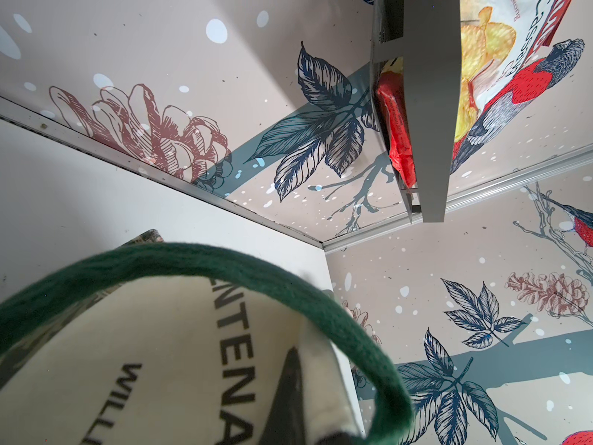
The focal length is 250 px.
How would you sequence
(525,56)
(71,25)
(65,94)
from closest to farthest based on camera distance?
1. (71,25)
2. (525,56)
3. (65,94)

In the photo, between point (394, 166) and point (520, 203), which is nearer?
point (394, 166)

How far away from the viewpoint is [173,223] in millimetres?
388

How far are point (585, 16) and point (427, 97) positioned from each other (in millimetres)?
415

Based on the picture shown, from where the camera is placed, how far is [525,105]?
493 mm

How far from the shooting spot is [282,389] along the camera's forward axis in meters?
0.077

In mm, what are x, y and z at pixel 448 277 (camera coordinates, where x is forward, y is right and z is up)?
(801, 493, -165)

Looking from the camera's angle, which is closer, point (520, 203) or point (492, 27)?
point (492, 27)

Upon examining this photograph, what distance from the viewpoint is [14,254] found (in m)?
0.227

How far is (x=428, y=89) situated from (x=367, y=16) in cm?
18.1

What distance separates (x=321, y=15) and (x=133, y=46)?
205mm

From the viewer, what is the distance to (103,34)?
24.6 cm

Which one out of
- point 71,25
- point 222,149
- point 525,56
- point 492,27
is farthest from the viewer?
point 222,149

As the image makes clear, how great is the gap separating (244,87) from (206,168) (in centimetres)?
17.0

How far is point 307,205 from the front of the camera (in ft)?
2.279

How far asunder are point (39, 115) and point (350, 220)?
0.760 meters

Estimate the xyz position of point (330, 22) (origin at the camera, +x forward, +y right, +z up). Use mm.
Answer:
(286, 40, 219)

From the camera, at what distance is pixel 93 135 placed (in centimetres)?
33.9

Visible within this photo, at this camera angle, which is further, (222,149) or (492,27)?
(222,149)

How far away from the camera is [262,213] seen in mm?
662

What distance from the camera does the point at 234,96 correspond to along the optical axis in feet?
1.131

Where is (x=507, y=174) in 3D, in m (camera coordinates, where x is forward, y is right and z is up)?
(0.758, 0.658, 0.139)

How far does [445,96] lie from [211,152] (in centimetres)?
35.8
